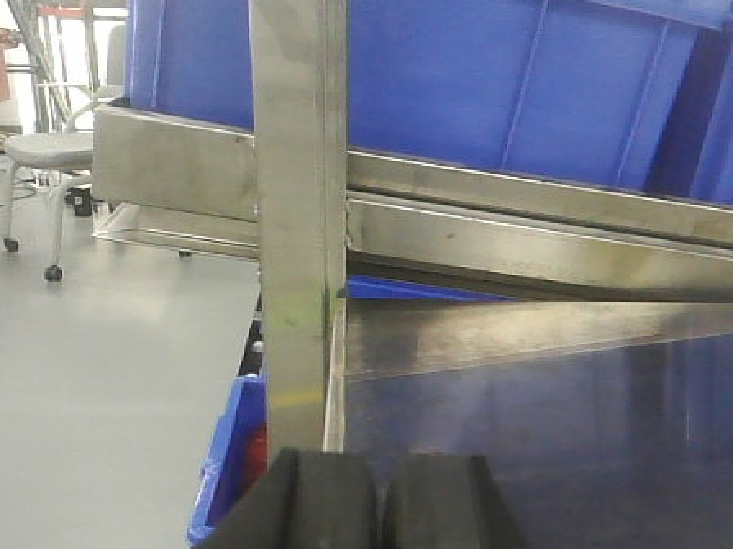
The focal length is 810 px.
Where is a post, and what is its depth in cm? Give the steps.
Location: (295, 205)
Endpoints: (259, 209), (345, 209)
Span in pixels = 345 - 259 = 86 px
Real span ~ 6.1 cm
Depth = focal length * real span / span in pixels = 810 * 6.1 / 86 = 57.5 cm
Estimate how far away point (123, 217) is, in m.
0.654
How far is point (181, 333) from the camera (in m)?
2.288
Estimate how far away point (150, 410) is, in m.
1.887
